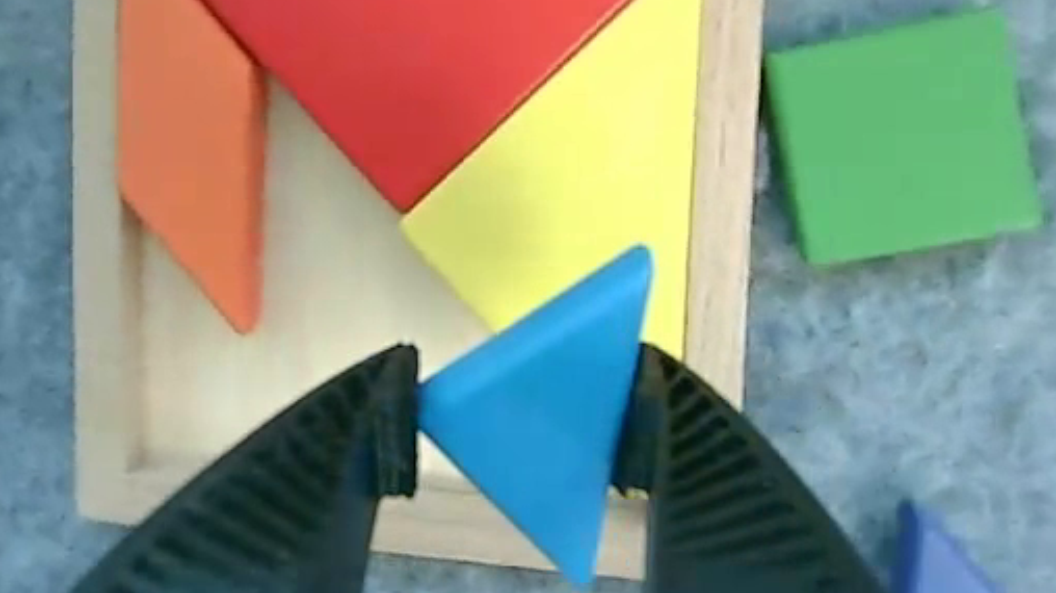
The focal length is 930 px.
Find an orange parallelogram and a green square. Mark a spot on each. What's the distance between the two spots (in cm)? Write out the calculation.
Orange parallelogram: pixel (196, 146), depth ≈ 16.8 cm
Green square: pixel (899, 136), depth ≈ 14.8 cm
Offset in the image plane ≈ 11.7 cm
Depth offset = 16.8 - 14.8 = 2.0 cm
Distance = √(offset in the image plane² + depth offset²) = √(11.7² + 2.0²) = 11.9 cm
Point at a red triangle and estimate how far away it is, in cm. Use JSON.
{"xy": [425, 36], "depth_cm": 15.9}
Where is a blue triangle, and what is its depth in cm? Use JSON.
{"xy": [547, 375], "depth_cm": 11.3}
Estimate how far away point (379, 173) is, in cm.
16.2
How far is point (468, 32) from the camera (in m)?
0.158
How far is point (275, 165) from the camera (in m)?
0.173
